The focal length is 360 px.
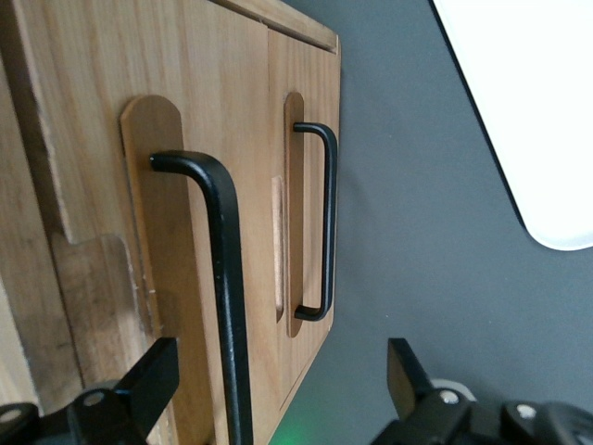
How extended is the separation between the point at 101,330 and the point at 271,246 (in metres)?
0.14

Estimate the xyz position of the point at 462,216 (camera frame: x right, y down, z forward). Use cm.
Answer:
(16.8, -0.7, 37.0)

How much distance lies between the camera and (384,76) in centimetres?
35.8

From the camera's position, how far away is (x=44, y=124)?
0.10 metres

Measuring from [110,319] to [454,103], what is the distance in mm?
336

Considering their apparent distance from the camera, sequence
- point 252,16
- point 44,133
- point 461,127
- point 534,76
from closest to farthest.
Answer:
point 44,133, point 252,16, point 534,76, point 461,127

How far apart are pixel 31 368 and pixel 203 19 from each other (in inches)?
6.08

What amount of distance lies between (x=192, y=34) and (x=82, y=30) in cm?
5.6

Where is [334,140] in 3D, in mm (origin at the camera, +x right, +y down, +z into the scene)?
(26, -62, 270)

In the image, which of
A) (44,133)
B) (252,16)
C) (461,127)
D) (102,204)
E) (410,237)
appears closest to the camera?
(44,133)

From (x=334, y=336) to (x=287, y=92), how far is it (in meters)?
0.34

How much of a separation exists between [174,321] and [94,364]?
0.118 feet

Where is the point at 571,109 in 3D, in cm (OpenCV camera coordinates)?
(23.3, -9.7, 30.4)

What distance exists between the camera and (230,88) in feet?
0.62

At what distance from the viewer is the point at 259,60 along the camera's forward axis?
21.7cm

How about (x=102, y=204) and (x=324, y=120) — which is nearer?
(x=102, y=204)

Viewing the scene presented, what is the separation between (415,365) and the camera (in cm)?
11.5

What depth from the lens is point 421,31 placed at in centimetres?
33.2

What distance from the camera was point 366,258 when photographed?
1.408ft

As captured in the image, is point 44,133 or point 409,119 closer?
point 44,133

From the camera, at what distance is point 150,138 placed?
0.447 ft

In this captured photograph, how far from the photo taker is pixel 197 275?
17.4 centimetres

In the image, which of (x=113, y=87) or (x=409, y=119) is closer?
(x=113, y=87)
